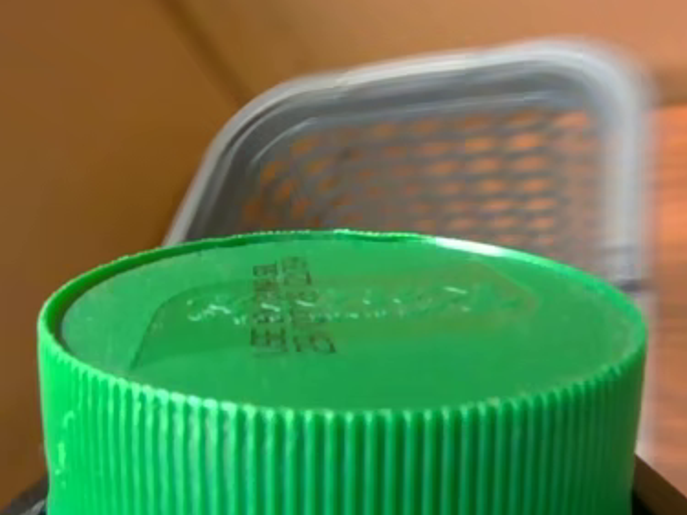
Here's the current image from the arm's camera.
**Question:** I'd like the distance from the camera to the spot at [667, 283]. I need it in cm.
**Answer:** 53.7 centimetres.

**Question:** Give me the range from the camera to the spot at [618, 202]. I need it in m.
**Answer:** 0.292 metres.

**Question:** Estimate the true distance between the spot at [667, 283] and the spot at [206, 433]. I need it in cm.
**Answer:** 58.1 centimetres.

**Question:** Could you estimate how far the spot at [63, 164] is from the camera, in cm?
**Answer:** 59.7 centimetres.

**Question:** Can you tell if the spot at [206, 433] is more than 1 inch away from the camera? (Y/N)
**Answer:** Y.

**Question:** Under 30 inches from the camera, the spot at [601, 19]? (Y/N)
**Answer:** Y.

